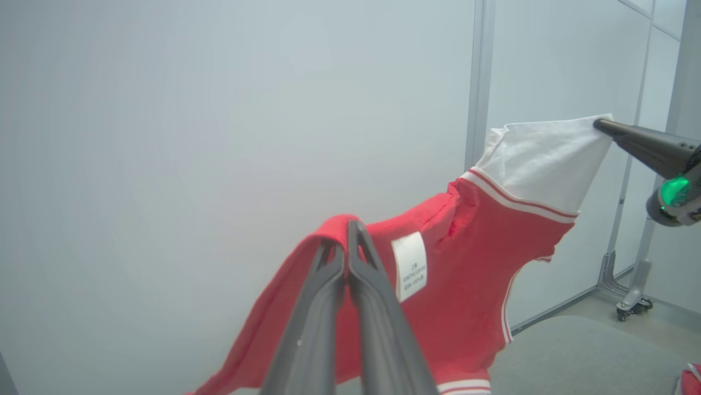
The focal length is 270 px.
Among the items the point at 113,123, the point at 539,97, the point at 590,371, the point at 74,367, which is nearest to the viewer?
the point at 113,123

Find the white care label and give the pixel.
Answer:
(411,266)

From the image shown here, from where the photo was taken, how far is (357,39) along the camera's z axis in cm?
43.8

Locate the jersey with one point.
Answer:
[471,264]

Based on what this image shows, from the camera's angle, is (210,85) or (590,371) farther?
(590,371)

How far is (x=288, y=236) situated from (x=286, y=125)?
19.0 cm

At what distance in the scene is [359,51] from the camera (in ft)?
1.459

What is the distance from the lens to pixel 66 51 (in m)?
0.304

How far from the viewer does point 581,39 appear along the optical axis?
0.674 m

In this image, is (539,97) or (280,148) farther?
(539,97)

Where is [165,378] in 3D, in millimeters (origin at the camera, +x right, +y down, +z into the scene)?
(-333, 304, 465)

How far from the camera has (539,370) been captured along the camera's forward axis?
0.465m

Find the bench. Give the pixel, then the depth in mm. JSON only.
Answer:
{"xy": [574, 350], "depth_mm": 512}

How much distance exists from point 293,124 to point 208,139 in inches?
5.06

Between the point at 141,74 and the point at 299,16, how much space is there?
23.4cm

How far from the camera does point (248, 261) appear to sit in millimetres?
468

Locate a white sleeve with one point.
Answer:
[547,159]

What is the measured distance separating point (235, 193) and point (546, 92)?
756mm

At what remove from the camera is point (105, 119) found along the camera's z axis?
1.109 feet

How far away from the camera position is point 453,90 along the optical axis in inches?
21.15

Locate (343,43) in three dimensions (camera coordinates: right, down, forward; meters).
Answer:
(-0.012, -0.268, 0.431)
